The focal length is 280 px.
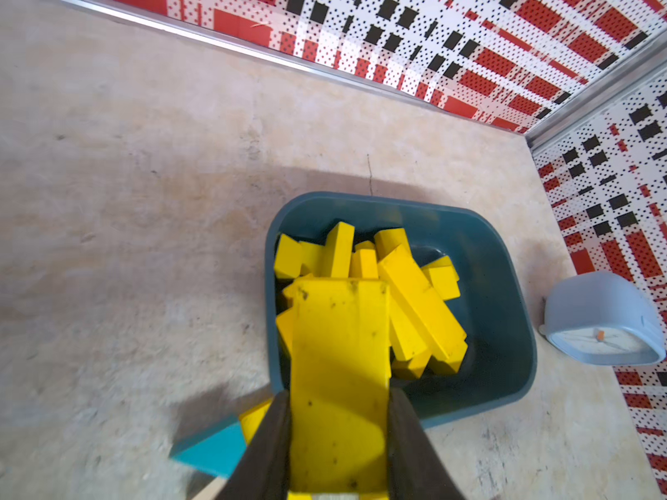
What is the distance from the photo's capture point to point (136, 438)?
0.184m

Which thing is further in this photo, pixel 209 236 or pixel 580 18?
pixel 580 18

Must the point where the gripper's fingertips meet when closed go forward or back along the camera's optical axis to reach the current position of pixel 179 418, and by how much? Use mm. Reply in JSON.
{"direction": "forward", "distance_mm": 99}

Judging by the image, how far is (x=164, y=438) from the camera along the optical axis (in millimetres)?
189

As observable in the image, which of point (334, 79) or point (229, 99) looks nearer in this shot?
point (229, 99)

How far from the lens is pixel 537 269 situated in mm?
410

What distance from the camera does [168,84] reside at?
0.272m

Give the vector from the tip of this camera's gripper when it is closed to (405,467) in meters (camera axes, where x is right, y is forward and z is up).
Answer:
(0.016, -0.030, 0.002)

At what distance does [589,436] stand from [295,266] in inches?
16.39

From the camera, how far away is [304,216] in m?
0.229

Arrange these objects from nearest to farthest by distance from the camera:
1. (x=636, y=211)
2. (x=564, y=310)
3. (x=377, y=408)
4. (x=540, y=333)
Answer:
(x=377, y=408) → (x=564, y=310) → (x=540, y=333) → (x=636, y=211)

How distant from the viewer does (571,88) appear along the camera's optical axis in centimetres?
48.0

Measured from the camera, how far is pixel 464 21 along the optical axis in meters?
0.374

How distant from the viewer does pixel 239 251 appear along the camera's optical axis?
0.247 m

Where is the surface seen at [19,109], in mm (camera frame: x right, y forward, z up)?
(-239, 216, 100)

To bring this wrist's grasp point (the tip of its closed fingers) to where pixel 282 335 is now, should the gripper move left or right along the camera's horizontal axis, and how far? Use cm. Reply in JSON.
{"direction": "left", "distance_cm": 3.5}

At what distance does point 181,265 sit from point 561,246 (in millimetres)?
547

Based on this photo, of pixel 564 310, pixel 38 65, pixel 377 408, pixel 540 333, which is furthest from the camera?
pixel 540 333

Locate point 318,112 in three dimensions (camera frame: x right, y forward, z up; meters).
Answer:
(-0.018, 0.338, 0.155)

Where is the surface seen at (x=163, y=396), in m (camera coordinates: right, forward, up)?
(-0.117, 0.195, -0.094)

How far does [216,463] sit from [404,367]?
0.497ft

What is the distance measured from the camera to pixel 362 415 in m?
0.081

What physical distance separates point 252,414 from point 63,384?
0.117 meters

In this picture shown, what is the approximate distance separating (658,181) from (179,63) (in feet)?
2.221

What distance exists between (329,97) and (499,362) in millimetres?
339

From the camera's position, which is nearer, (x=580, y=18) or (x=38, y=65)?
(x=38, y=65)

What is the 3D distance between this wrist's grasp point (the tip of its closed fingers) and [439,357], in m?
0.162
